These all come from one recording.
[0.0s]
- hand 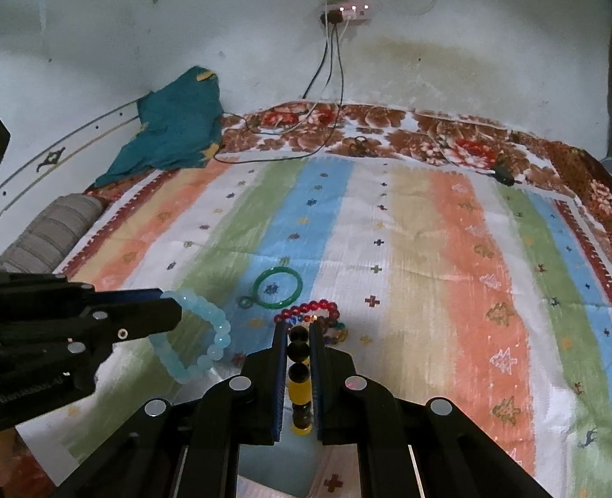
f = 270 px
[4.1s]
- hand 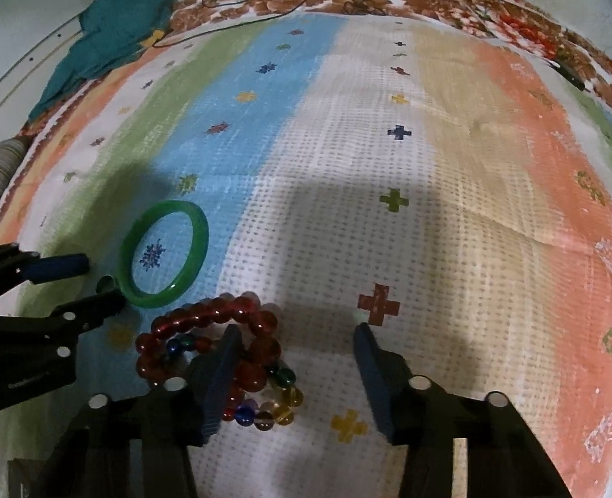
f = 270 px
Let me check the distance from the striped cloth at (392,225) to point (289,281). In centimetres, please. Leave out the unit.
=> 6.1
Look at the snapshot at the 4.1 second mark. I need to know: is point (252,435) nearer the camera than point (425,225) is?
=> yes
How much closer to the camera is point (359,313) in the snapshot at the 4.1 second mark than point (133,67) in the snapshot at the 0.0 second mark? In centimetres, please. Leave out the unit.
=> 78.1
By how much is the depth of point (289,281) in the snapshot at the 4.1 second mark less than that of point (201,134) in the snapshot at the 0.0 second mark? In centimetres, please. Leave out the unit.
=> 71.1
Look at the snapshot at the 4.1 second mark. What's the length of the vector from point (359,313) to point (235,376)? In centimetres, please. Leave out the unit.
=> 6.2
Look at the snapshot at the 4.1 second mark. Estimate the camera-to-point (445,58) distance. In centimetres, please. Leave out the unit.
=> 24.1
